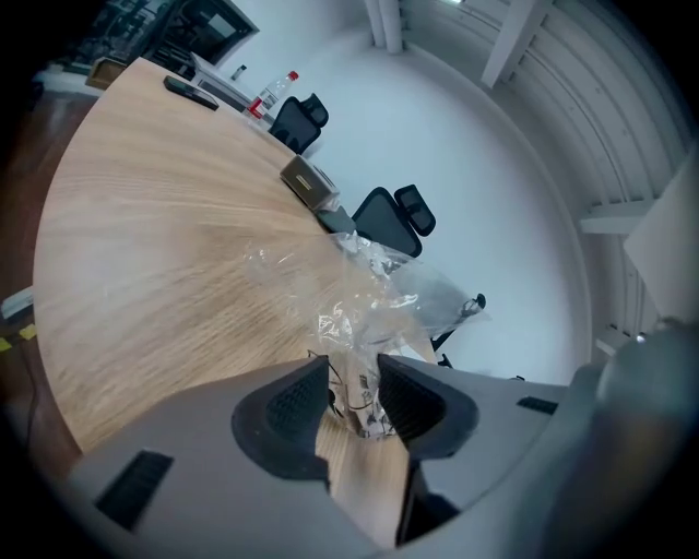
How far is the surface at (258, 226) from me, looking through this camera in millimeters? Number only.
175

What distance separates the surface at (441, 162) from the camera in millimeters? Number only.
1220

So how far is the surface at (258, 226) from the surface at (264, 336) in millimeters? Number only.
132

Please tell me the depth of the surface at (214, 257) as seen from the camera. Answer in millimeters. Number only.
106

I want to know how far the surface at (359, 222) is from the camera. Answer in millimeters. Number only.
976

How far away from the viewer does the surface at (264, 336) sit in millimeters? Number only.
108

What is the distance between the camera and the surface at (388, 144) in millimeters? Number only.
1310

